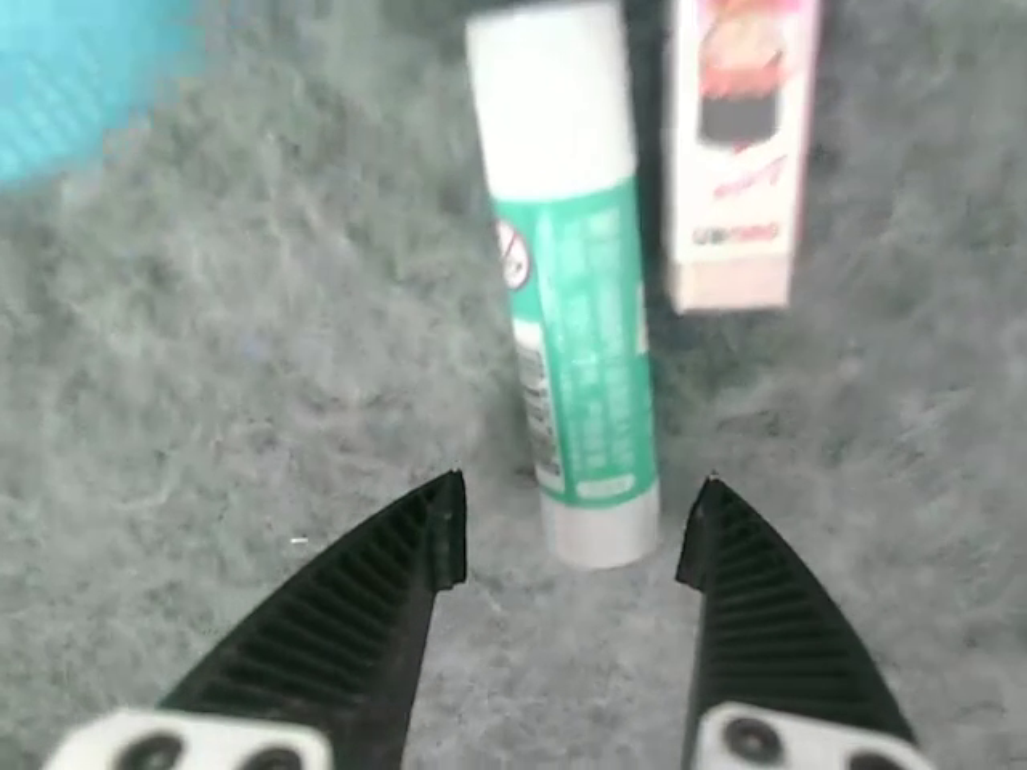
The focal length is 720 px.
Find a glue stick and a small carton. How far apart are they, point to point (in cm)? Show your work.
Glue stick: pixel (572, 320), depth ≈ 10.3 cm
Small carton: pixel (740, 145), depth ≈ 9.5 cm
Difference across the image ≈ 3.1 cm
Depth difference = 10.3 - 9.5 = 0.8 cm
Total distance = √(difference across the image² + depth difference²) = √(3.1² + 0.8²) = 3.2 cm
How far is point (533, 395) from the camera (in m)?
0.112
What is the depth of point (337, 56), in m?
0.106
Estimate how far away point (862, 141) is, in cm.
11.0
